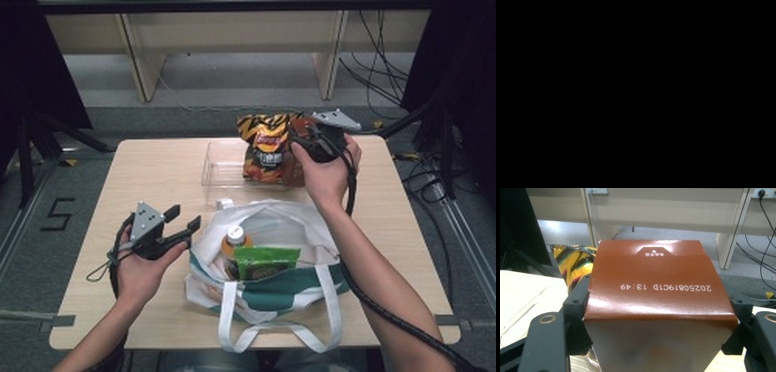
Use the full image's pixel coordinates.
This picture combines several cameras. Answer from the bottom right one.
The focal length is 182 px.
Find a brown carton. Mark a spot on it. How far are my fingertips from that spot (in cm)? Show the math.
Where the fingertips would meet: pixel (647, 283), depth ≈ 11.2 cm
Brown carton: pixel (652, 281), depth ≈ 7.5 cm
Ahead = object depth − fingertip depth = 7.5 − 11.2 = -3.7 cm
Right of the fingertips ≈ -0.1 cm
Down from the fingertips ≈ -0.3 cm
Total distance = √(ahead² + right² + down²) = √((-3.7)² + (-0.1)² + (-0.3)²) = 3.7 cm
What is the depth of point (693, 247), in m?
0.093
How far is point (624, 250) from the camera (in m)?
0.092
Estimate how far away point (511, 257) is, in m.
1.310
